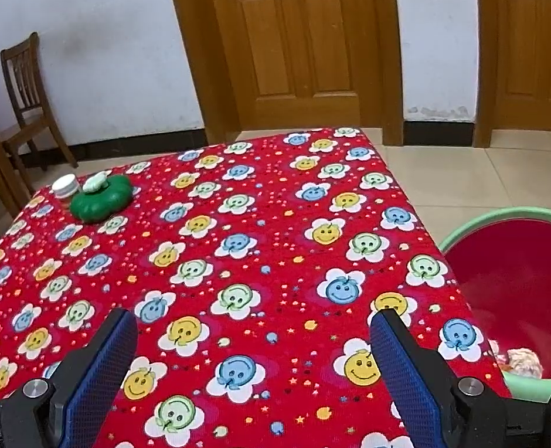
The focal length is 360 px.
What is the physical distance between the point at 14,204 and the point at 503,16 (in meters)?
2.43

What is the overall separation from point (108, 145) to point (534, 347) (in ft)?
7.21

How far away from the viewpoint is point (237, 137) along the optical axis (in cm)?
195.1

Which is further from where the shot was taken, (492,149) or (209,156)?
(492,149)

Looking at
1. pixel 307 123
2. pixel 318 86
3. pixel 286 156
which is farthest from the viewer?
pixel 307 123

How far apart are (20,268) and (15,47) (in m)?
2.08

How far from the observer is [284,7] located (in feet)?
4.96

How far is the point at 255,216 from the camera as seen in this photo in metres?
0.38

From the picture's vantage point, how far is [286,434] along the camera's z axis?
19.5 centimetres

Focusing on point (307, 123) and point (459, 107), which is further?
point (307, 123)

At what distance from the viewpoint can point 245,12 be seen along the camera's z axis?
5.126ft

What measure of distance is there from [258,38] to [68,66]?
1.09 metres

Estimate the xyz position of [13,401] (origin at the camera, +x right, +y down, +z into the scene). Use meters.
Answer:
(-0.060, 0.042, 0.061)

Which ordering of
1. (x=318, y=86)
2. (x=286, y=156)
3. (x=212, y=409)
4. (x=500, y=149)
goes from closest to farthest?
(x=212, y=409)
(x=286, y=156)
(x=500, y=149)
(x=318, y=86)

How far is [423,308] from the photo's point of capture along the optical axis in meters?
0.25

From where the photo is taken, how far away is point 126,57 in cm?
160.8

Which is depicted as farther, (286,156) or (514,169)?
(514,169)

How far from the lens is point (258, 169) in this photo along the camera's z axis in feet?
1.52

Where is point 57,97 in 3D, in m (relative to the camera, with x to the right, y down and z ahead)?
(-1.326, -0.771, 1.825)

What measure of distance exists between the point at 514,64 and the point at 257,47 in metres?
1.33

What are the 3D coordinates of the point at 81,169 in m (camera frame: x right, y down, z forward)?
(-1.199, -0.337, 1.997)

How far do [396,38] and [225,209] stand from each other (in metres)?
1.31

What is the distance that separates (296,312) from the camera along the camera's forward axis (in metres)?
0.27
